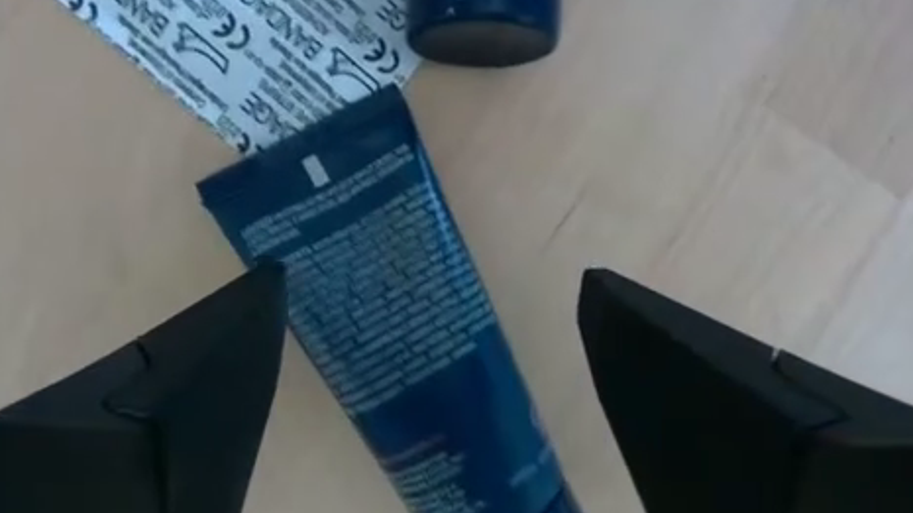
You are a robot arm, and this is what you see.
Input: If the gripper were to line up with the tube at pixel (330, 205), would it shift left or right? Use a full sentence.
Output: To grasp the tube at pixel (330, 205), the jaws have to slide left.
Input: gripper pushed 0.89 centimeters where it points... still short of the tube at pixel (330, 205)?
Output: Yes
